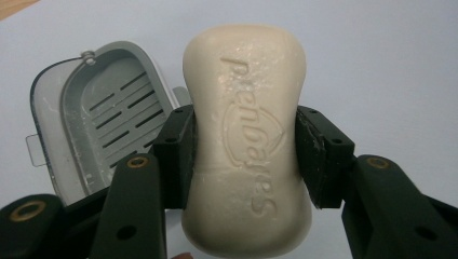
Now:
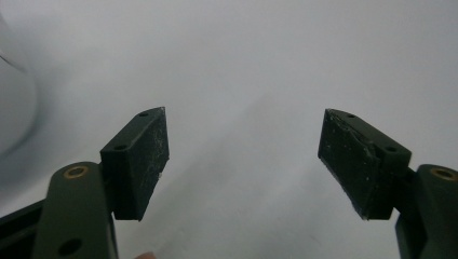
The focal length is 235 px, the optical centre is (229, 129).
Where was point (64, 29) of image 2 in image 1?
[181, 83]
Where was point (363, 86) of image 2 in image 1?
[444, 155]
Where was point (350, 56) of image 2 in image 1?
[435, 122]
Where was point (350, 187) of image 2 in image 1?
on the gripper
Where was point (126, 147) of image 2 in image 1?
on the gripper
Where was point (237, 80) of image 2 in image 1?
hidden
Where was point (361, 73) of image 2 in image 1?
[444, 141]
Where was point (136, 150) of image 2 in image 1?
on the gripper
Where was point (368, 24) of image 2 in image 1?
out of view
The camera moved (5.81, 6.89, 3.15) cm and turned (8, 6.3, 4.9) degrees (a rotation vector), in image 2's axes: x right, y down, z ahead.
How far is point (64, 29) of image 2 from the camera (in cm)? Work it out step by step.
In image 1: (181, 83)
Lens distortion: small
Without the rotation = (181, 83) rotated by (-8, -6.3, -4.9) degrees = (152, 121)
Shift in y = 121 - 29 = 92 px
Pixels from centre = 121 - 129 = -8 px
Depth = (focal length * move down - pixels from centre * move ahead) / shift = (235 * 6.89 - (-8) * 3.15) / 92 = (1619.15 - (-25.2)) / 92 = 1644.35 / 92 = 17.9 cm
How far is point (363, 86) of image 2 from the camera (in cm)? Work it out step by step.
In image 1: (444, 155)
Lens distortion: small
Without the rotation = (444, 155) rotated by (-8, -6.3, -4.9) degrees = (407, 169)
Shift in y = 169 - 86 = 83 px
Pixels from centre = 169 - 129 = 40 px
Depth = (focal length * move down - pixels from centre * move ahead) / shift = (235 * 6.89 - 40 * 3.15) / 83 = (1619.15 - 126) / 83 = 1493.15 / 83 = 18.0 cm
